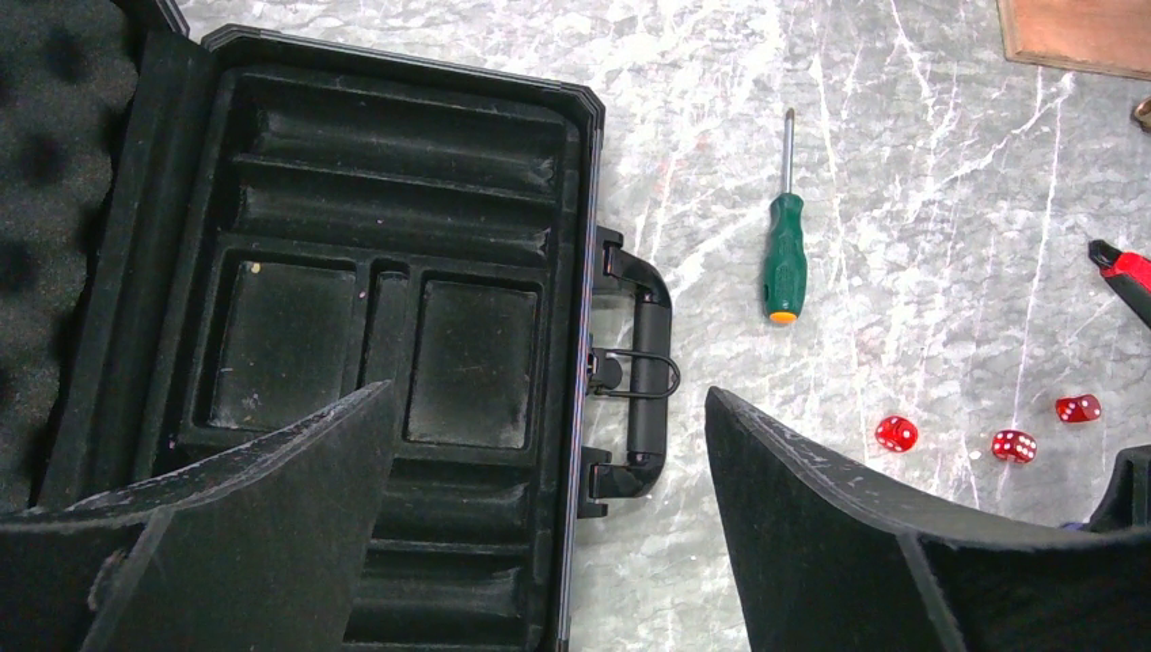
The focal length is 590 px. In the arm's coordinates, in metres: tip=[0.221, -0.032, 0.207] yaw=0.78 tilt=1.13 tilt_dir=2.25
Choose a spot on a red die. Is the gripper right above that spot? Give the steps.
Red die: pixel (1013, 444)
Where the gripper would land: (494, 437)
Error right in the picture ≈ 0.344 m
Error up in the picture ≈ 0.001 m
Picture right, in the arm's axes = (cos(yaw), sin(yaw)) = (cos(0.78), sin(0.78)) = (0.711, 0.703)
Picture up, in the arm's axes = (-sin(yaw), cos(yaw)) = (-0.703, 0.711)
Move = error right * picture right + error up * picture up = 0.344 * (0.711, 0.703) + 0.001 * (-0.703, 0.711) = (0.244, 0.243) m
New position = tip + move = (0.221, -0.032) + (0.244, 0.243) = (0.465, 0.211) m
Length of the move = sqrt(0.244^2 + 0.243^2) = 0.344 m
Lined up (within 0.02 m)? 0.344 >= 0.02, so no
